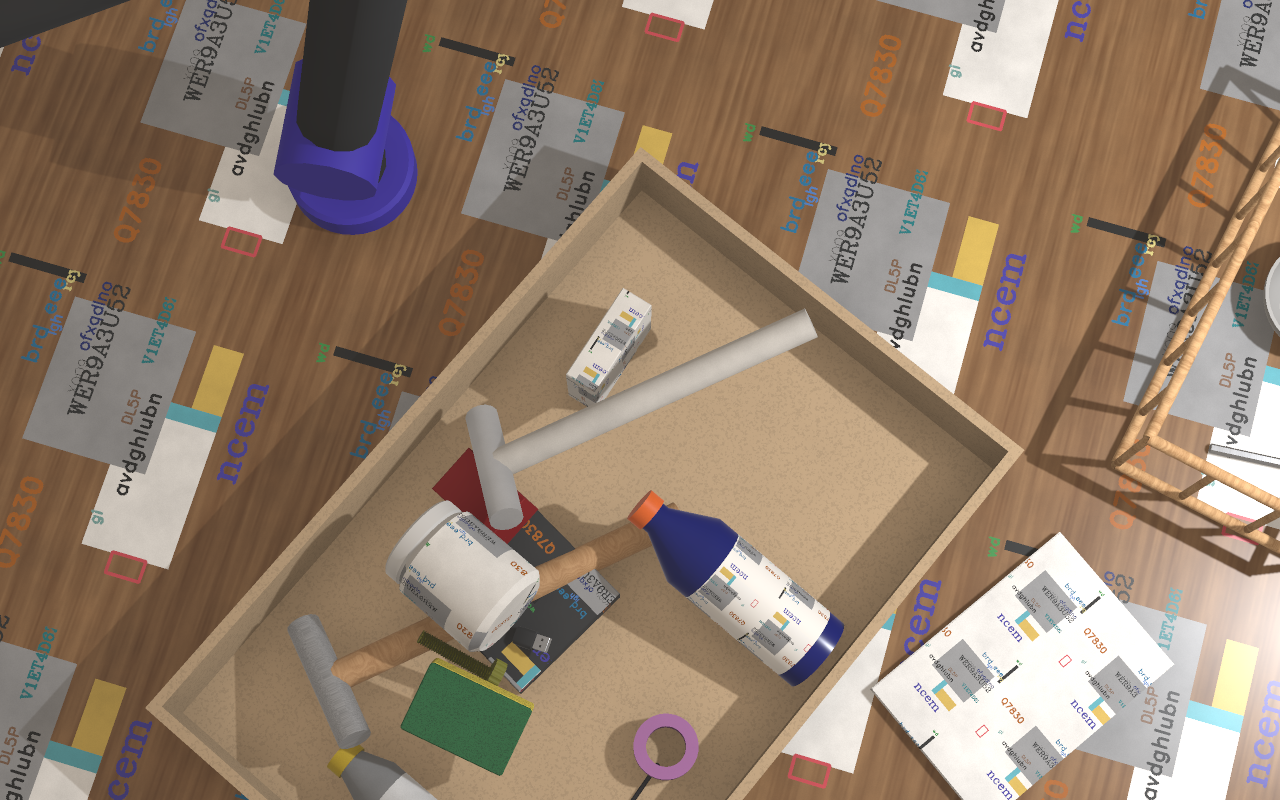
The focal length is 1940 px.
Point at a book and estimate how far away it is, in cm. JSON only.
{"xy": [1022, 676], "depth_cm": 158.0}
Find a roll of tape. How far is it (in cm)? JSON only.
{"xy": [681, 729], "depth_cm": 155.5}
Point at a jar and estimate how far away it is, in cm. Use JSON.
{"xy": [462, 575], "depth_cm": 147.9}
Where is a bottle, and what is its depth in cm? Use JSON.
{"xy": [740, 589], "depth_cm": 151.9}
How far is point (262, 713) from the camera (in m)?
1.579
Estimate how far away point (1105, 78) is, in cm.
170.7
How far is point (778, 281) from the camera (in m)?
1.616
